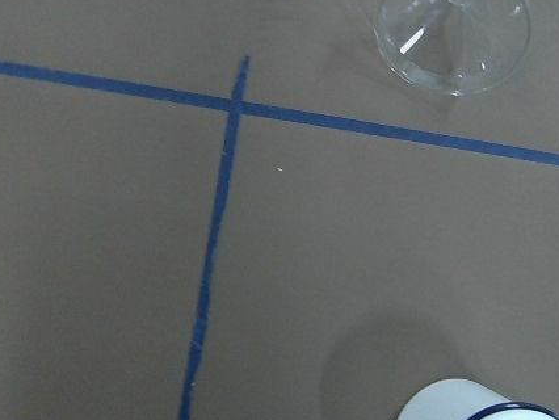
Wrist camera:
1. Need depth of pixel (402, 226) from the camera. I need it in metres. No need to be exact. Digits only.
0.47
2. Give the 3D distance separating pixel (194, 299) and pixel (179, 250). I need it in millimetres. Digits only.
38
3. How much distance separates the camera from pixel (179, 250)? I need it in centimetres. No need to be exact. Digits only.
45
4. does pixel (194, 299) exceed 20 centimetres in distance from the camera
Yes.
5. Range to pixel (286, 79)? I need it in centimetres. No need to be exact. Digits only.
47
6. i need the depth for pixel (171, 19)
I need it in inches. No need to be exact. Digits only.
18
